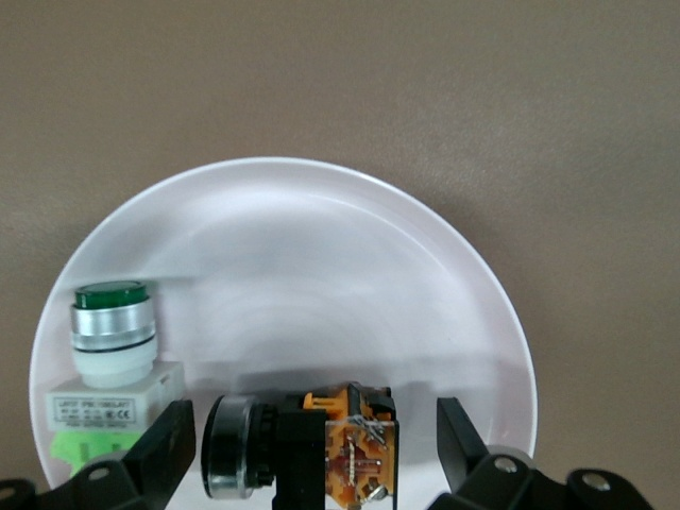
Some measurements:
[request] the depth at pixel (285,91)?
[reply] 15.5 cm
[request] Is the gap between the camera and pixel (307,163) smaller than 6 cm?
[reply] No
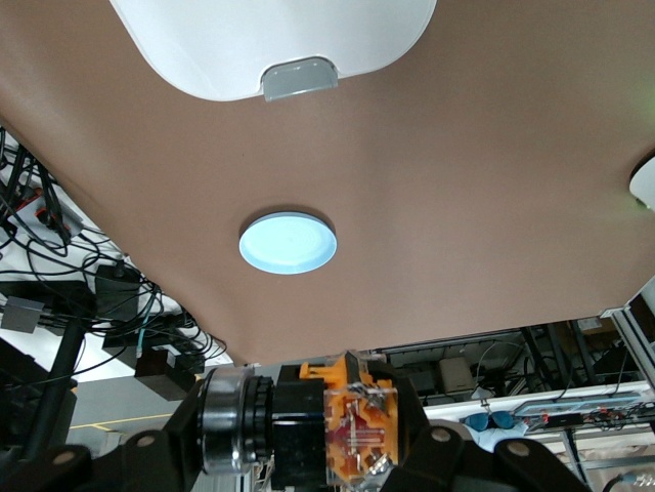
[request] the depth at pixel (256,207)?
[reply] 69.7 cm
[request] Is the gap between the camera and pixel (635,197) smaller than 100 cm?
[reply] Yes
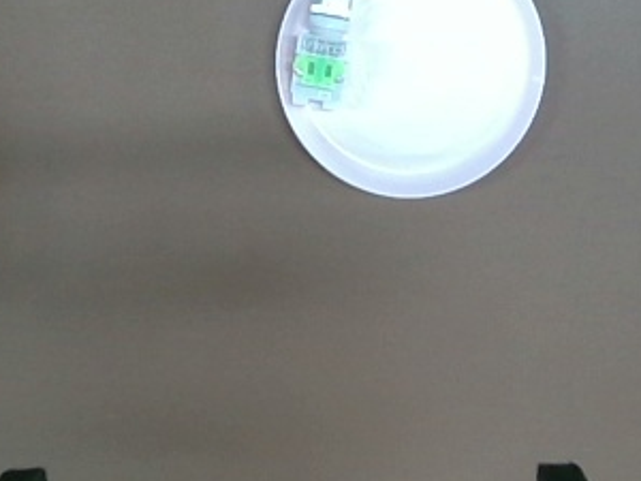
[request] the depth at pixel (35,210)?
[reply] 62.1 cm
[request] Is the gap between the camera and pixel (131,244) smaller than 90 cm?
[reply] Yes
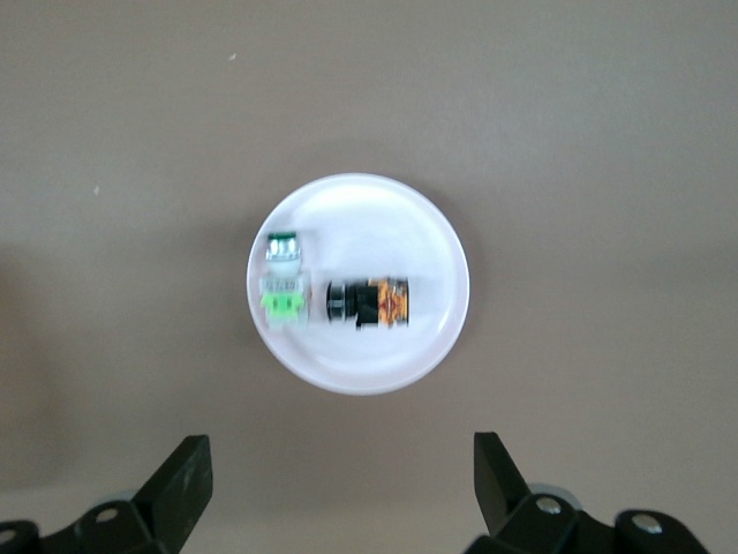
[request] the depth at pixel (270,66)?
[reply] 35.5 cm
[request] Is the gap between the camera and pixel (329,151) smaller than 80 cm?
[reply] Yes
